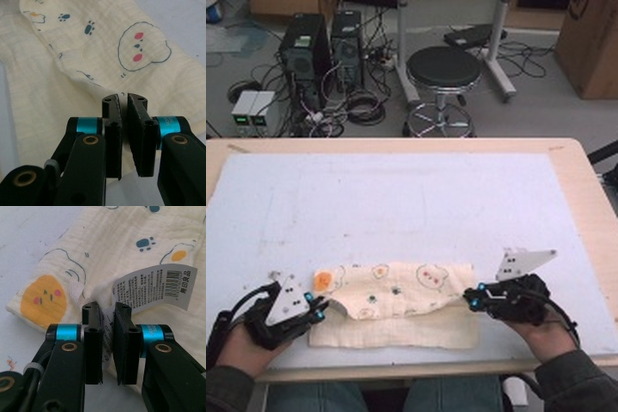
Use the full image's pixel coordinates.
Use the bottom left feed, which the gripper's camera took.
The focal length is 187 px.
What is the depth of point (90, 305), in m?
0.098
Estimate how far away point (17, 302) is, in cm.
14.3
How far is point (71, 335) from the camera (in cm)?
8.1
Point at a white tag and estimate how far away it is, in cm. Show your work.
Pixel: (154, 288)
Edges: (112, 291), (193, 286)
Size in the image = √((193 − 112)² + (291 − 286)²) = 81 px
Physical size ≈ 4.4 cm
Depth = focal length × physical size ÷ size in the image = 187 × 4.4 ÷ 81 = 10.2 cm
